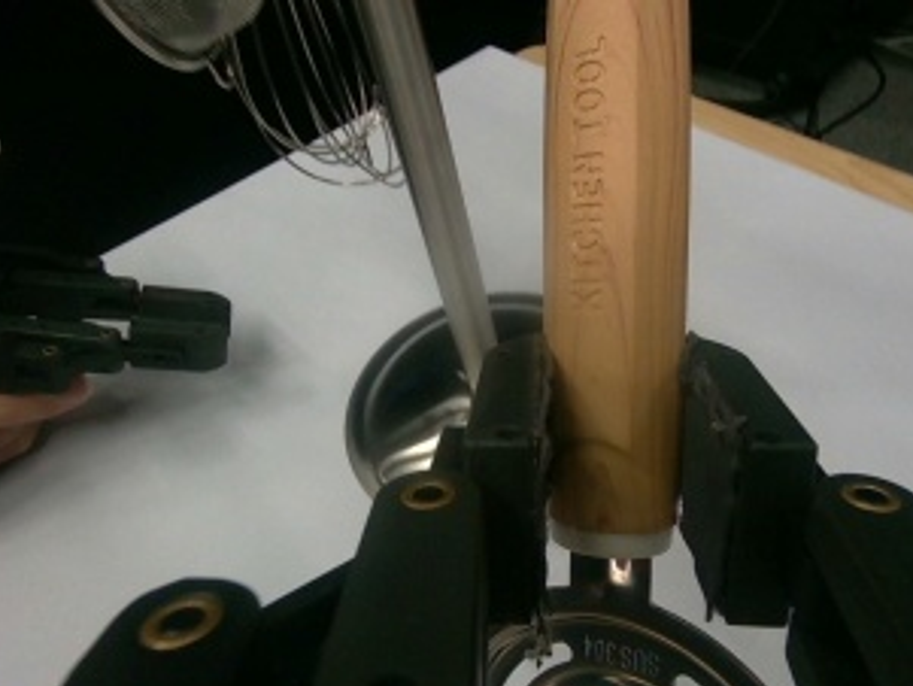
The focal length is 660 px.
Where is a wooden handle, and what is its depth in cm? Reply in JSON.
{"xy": [614, 37], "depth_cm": 9.4}
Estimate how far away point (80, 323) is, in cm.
28.4
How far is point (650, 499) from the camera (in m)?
0.10
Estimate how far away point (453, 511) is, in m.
0.07
